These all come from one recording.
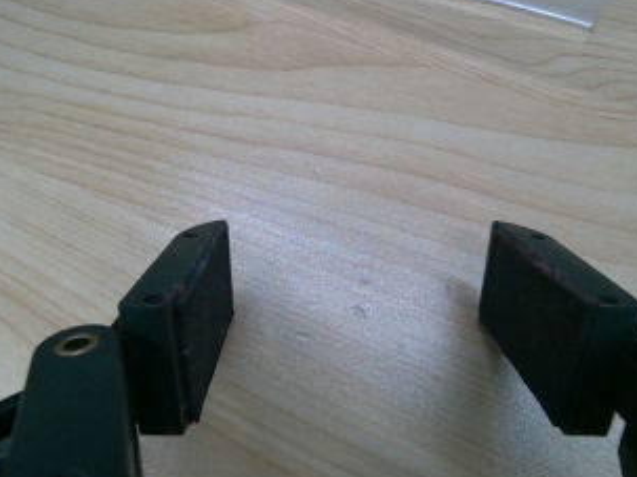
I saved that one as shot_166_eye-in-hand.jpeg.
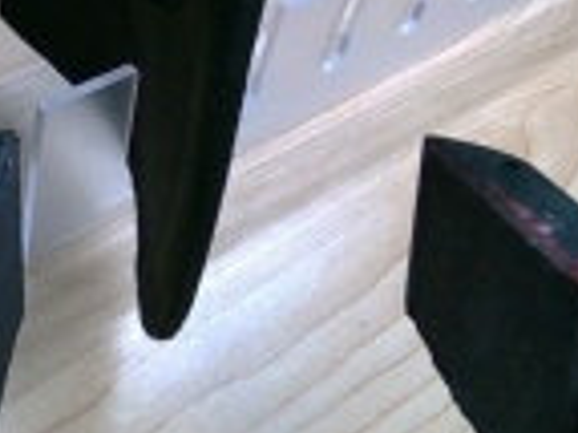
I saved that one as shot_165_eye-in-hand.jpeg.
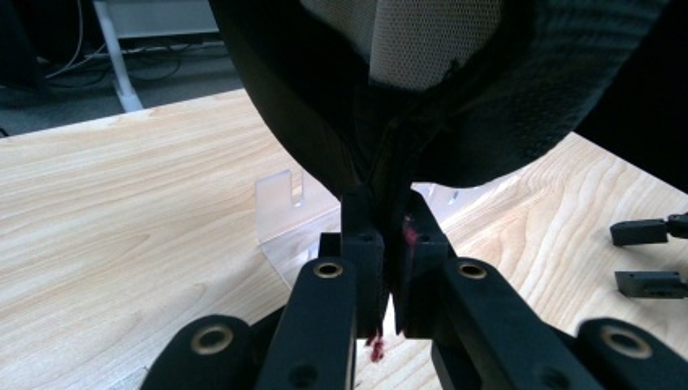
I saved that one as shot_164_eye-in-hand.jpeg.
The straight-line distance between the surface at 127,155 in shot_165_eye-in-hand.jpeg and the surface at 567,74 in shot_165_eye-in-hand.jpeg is 20.4 centimetres.
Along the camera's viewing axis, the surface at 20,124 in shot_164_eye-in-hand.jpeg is 126.9 centimetres out.
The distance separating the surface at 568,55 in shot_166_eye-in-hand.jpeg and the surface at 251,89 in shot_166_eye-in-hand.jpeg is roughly 10.3 centimetres.
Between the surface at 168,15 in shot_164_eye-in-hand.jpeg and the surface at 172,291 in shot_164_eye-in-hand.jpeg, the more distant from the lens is the surface at 168,15 in shot_164_eye-in-hand.jpeg.
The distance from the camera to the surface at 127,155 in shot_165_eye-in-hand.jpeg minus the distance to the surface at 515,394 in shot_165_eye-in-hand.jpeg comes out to 14.0 centimetres.
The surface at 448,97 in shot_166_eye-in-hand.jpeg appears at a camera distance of 13.8 centimetres.
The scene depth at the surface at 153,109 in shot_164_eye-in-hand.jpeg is 38.3 centimetres.
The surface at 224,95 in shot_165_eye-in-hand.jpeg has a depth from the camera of 12.0 centimetres.
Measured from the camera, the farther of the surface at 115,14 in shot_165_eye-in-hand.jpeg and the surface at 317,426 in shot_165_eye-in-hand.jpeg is the surface at 317,426 in shot_165_eye-in-hand.jpeg.
